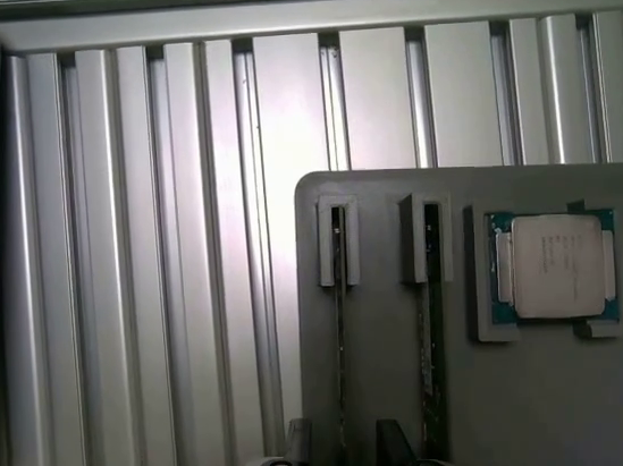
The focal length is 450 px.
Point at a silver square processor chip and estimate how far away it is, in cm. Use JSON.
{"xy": [553, 269], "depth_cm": 18.0}
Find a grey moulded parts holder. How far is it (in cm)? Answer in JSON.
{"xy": [515, 420], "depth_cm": 19.2}
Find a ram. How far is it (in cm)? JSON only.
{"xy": [341, 328], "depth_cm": 18.7}
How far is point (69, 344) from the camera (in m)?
0.198
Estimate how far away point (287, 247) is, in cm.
20.0
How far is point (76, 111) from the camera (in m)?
0.204
